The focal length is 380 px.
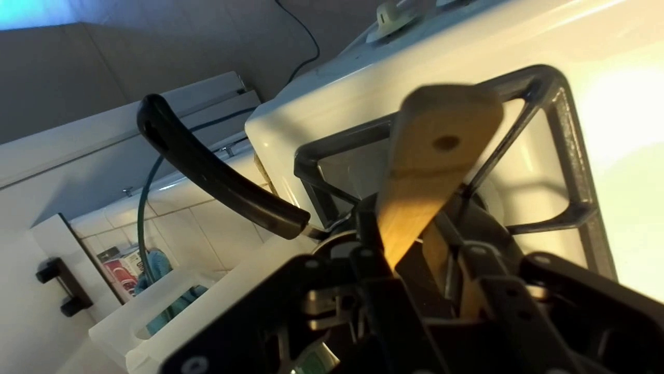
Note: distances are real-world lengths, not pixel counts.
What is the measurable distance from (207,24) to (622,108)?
1673mm

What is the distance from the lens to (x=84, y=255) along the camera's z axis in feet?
2.70

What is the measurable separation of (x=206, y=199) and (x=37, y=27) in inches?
71.28

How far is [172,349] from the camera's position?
313mm

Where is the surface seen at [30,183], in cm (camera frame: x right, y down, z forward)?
(-69.3, -1.4, 86.6)

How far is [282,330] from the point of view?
99 mm

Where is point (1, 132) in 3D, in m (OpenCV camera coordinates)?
(-1.180, -0.204, 1.349)

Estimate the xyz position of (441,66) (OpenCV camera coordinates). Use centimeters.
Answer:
(8.5, -9.8, 30.2)

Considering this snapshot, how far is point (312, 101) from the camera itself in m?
0.37

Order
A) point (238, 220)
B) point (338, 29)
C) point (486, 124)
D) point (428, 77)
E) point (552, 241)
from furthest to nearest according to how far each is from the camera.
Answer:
point (338, 29) → point (238, 220) → point (552, 241) → point (428, 77) → point (486, 124)

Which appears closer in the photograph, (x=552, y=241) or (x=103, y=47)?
(x=552, y=241)

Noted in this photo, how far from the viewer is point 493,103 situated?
0.10m

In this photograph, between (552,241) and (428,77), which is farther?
(552,241)

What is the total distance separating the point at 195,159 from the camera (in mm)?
284

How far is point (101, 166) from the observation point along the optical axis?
38.37 inches

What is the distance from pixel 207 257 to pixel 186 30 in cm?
144.9

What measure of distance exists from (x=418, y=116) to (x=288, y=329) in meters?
0.07

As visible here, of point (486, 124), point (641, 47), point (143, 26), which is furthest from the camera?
point (143, 26)

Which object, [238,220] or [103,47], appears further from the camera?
[103,47]

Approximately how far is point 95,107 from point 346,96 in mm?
1907

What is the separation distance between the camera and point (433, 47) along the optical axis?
29.5 cm

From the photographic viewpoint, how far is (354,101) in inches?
13.77

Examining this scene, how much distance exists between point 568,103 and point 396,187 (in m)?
0.22
